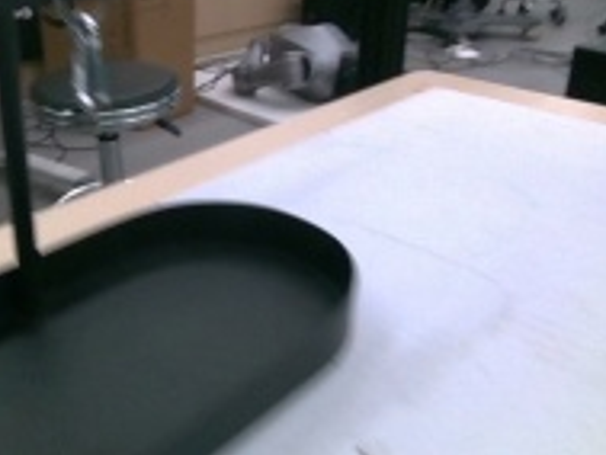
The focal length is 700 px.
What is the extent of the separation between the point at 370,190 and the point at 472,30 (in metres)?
3.44

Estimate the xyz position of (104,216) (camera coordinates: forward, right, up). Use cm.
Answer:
(50.9, -15.0, 0.8)

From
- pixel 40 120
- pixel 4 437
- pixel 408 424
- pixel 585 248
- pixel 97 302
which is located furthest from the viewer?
pixel 40 120

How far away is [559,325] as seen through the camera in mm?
402

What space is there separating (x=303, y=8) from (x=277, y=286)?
319.0 cm

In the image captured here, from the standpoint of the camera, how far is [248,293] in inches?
16.02

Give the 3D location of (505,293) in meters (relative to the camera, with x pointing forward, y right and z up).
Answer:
(0.427, 0.116, -0.037)

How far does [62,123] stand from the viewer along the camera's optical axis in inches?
51.08

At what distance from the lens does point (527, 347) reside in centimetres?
38.1

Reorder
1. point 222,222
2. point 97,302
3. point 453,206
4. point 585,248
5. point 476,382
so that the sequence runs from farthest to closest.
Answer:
point 453,206
point 585,248
point 222,222
point 97,302
point 476,382

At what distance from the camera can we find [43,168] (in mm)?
1993

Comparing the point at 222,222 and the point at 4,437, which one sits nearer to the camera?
the point at 4,437

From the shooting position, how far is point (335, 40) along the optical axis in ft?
8.50

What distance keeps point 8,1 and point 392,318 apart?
0.842 feet

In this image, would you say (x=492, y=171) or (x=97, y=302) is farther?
(x=492, y=171)

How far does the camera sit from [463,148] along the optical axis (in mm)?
626

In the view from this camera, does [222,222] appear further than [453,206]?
No

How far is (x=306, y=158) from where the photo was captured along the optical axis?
0.59 meters

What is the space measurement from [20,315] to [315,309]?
0.16m

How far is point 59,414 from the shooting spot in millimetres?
312

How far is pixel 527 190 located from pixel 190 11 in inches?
84.50

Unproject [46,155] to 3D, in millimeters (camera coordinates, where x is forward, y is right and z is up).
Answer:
(2117, -815, 228)

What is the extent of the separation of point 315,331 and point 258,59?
2.45 m
